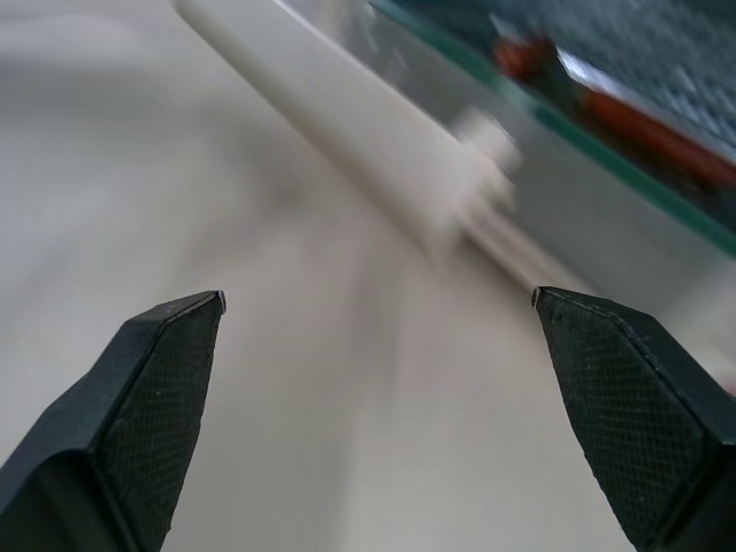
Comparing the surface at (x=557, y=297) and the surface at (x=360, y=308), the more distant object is the surface at (x=360, y=308).
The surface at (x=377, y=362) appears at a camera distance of 18.3cm.
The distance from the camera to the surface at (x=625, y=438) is 7.0cm.
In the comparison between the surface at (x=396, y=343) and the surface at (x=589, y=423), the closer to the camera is the surface at (x=589, y=423).
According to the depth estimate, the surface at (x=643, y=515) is 6.5cm from the camera.
